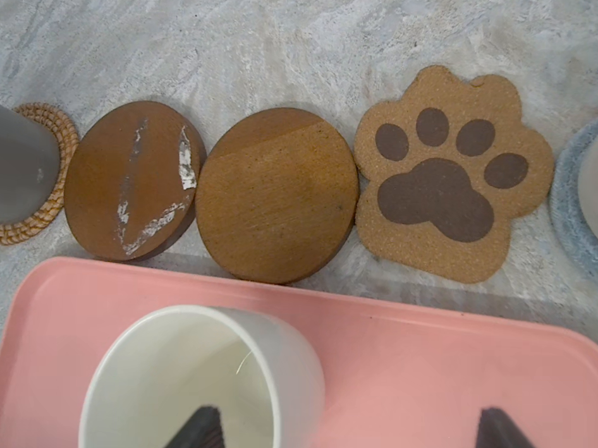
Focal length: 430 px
how wide would u say the plain wooden coaster @ <281, 179> is
10.5 centimetres
Does the paw coaster @ <454, 163> measure wider than 23 centimetres across?
no
Measure the straight-line distance from the plain wooden coaster @ <281, 179> to the rattan coaster @ <45, 114>.
21.5 centimetres
Of the paw coaster @ <454, 163> and the scratched wooden coaster @ <138, 161>, which is a longer way from the camera?
the scratched wooden coaster
